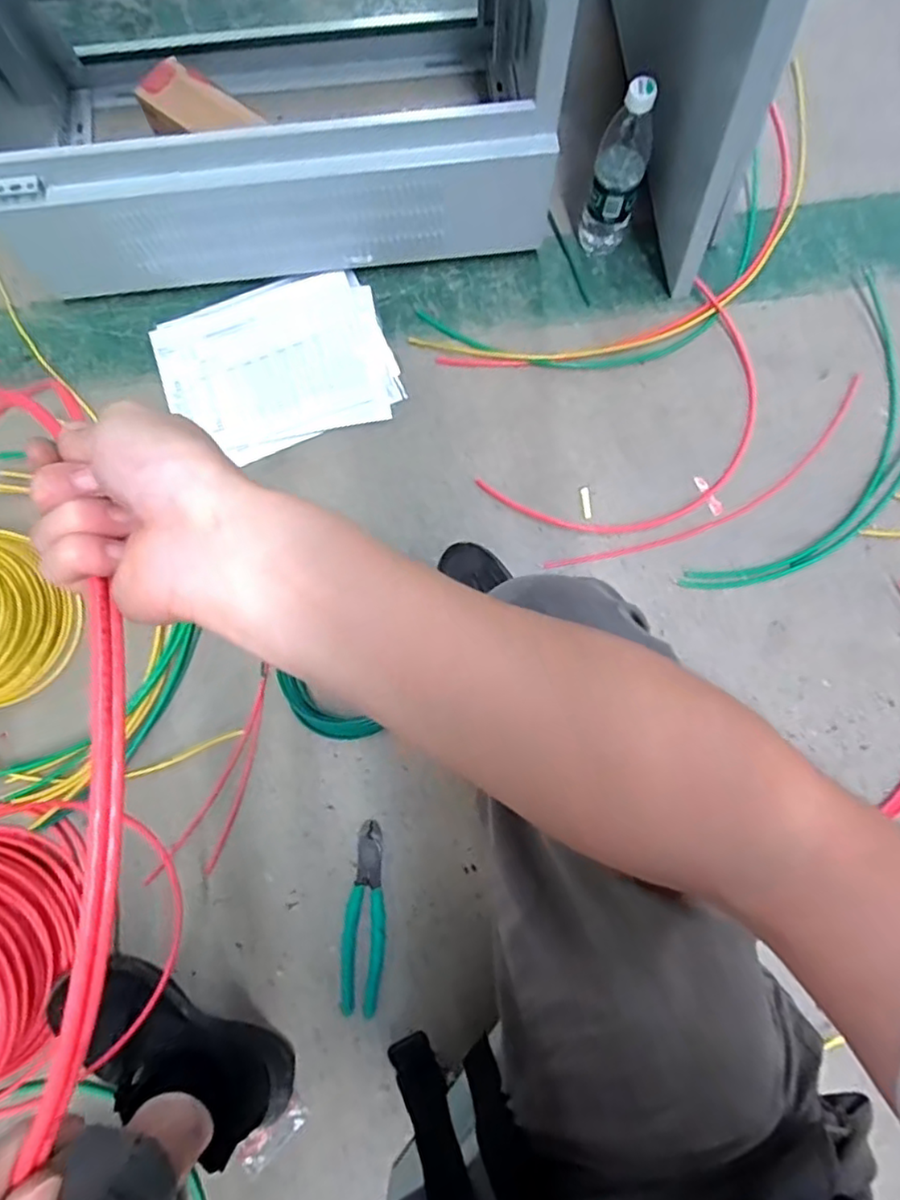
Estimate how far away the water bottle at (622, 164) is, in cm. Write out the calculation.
Edge pixels: (645, 74), (598, 255)
Physical size across the view ≈ 24.6 cm
Apparent size = sqrt((645 - 598)^2 + (255 - 74)^2) = 187 px
Focal length ≈ 630 px
Depth = focal length * physical size / apparent size = 630 * 24.6 / 187 = 82.9 cm
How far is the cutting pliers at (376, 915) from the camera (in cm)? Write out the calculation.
Edge pixels: (369, 820), (353, 1012)
Physical size across the view ≈ 22.6 cm
Apparent size = sqrt((369 - 353)^2 + (1012 - 820)^2) = 193 px
Depth = focal length * physical size / apparent size = 630 * 22.6 / 193 = 73.8 cm
